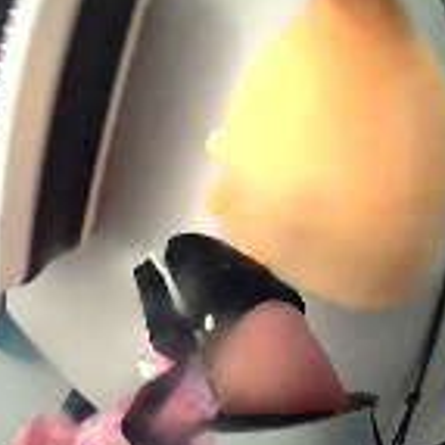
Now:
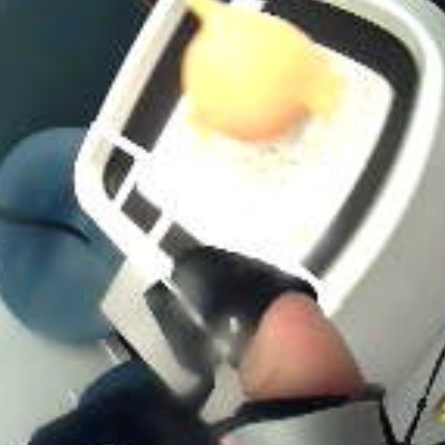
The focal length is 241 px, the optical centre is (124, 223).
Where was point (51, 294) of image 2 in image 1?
hidden
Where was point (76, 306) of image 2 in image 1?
hidden
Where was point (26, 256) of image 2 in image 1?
out of view
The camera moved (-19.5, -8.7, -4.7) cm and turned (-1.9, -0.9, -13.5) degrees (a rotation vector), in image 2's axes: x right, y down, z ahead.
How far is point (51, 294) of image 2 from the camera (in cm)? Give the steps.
Same point in image 1: hidden, so can't triangulate
Depth by eye ≈ 108.8 cm
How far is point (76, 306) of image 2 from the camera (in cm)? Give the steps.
Same point in image 1: hidden, so can't triangulate
Depth by eye ≈ 102.4 cm
